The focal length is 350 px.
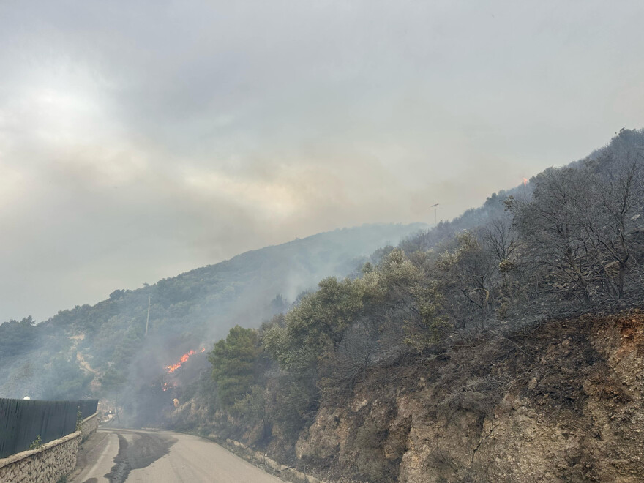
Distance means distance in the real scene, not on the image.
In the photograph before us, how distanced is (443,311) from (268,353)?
86.9ft

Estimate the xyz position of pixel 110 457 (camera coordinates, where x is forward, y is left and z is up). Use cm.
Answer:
(2733, 1670, -1704)

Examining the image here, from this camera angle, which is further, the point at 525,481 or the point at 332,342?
the point at 332,342

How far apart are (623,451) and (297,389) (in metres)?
21.8

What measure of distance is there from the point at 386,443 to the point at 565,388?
28.6ft

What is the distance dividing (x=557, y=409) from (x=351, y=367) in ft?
44.6

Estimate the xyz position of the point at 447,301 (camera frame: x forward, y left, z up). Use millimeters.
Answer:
(20094, -7297, -3510)

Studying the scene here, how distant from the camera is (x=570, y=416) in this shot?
33.0 ft

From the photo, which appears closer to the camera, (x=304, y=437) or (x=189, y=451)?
(x=304, y=437)

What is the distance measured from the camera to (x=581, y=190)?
15.9 metres

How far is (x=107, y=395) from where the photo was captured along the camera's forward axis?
7644 centimetres

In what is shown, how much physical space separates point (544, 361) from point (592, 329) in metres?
1.85

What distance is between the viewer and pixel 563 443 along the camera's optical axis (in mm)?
9859

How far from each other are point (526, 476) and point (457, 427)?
336cm

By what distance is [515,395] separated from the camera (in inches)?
461

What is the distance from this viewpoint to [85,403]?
120 ft

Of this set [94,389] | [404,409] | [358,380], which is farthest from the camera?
[94,389]

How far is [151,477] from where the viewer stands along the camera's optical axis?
20.9 metres

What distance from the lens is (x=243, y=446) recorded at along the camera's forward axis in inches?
1294

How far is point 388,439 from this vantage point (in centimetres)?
1614

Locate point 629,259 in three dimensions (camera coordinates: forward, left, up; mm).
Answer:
(14250, -12689, -739)

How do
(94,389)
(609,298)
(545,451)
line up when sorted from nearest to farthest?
(545,451)
(609,298)
(94,389)

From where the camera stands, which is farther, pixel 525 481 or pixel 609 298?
pixel 609 298
